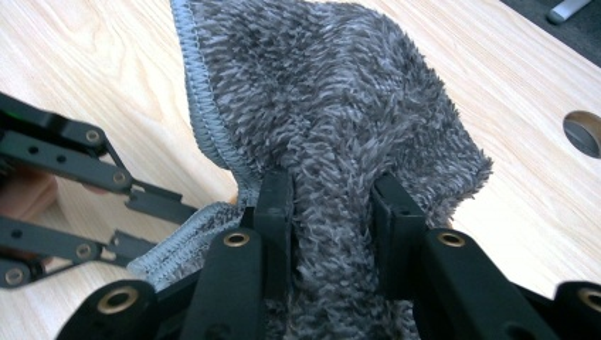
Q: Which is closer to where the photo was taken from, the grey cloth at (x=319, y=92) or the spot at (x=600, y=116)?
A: the grey cloth at (x=319, y=92)
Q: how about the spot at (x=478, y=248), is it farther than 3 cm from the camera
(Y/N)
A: Y
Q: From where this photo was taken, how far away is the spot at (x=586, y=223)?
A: 24.2 cm
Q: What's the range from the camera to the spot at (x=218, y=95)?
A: 8.6 cm
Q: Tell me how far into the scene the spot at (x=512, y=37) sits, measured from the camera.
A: 31.9 cm
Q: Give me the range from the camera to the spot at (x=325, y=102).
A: 9.0 cm
